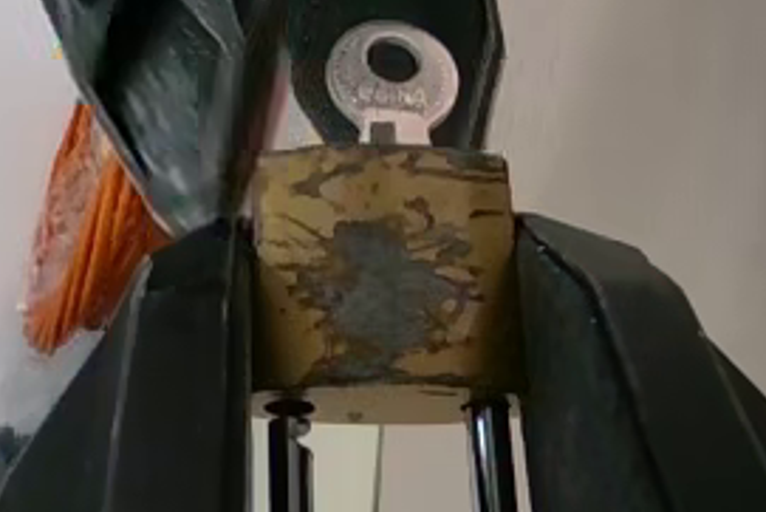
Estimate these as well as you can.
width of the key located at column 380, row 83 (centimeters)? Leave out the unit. 1.4
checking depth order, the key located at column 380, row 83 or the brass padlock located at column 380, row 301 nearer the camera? brass padlock
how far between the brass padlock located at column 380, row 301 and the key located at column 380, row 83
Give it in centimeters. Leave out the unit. 3.3
